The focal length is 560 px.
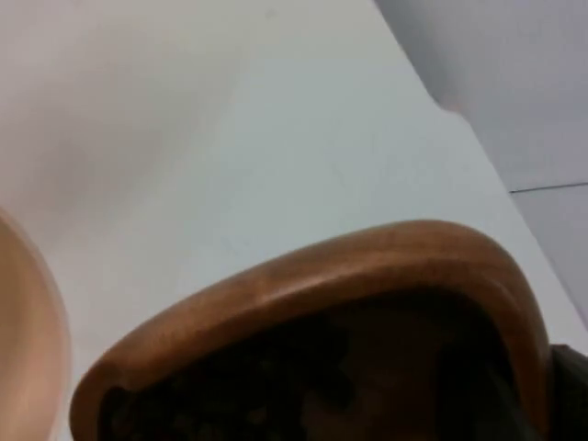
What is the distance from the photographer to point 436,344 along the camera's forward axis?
0.342ft

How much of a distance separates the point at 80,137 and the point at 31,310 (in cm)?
10.4

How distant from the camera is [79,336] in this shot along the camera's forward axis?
12.92 inches

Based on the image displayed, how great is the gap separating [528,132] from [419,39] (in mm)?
144

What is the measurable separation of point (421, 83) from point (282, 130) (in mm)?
187

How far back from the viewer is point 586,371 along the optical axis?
0.341 ft

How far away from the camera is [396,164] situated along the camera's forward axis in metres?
0.52

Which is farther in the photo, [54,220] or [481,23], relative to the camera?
[481,23]

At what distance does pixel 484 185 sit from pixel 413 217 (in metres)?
0.13

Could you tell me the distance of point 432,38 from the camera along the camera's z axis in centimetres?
54.3

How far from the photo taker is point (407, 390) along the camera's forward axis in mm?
113

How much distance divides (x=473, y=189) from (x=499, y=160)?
0.172 feet

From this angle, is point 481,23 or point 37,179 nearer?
point 37,179

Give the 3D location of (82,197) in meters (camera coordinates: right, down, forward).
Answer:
(-0.125, -0.023, 0.333)

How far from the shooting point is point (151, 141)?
36.3 cm

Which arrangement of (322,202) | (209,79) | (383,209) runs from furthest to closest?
(383,209), (322,202), (209,79)

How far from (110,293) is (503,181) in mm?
464

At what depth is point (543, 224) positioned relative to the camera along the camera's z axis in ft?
2.16

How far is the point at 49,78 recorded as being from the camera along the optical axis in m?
0.33

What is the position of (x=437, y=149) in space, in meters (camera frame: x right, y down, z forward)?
(0.144, -0.087, 0.558)

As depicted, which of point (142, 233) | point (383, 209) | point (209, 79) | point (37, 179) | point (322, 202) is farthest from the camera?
point (383, 209)

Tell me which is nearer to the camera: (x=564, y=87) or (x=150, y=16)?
(x=150, y=16)

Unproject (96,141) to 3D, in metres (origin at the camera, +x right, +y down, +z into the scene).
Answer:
(-0.119, -0.057, 0.340)
